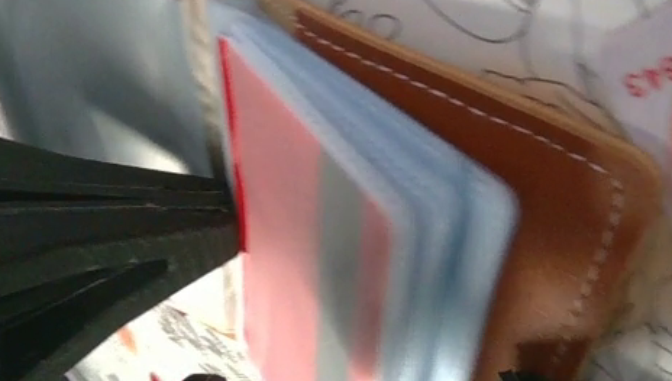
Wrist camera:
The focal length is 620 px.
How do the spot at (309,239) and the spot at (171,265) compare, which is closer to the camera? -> spot at (309,239)
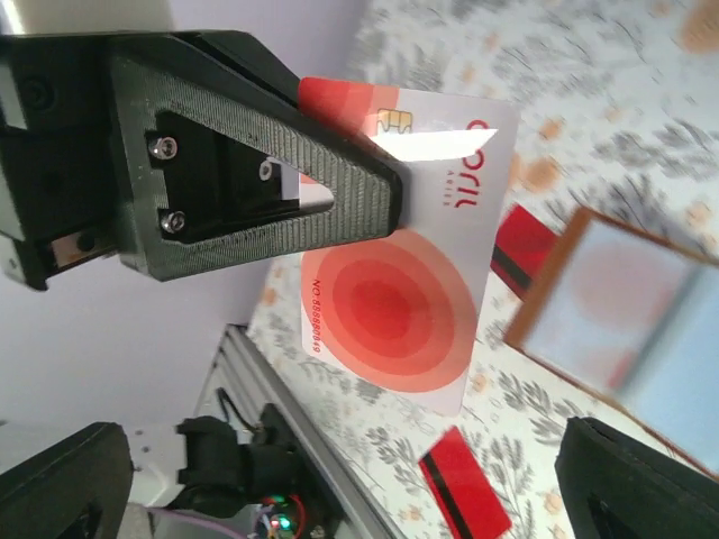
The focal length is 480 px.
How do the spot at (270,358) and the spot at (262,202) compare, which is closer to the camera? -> spot at (262,202)
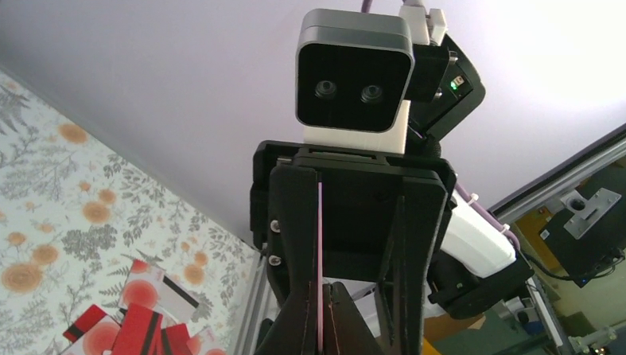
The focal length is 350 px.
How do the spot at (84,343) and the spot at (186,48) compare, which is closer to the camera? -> spot at (84,343)
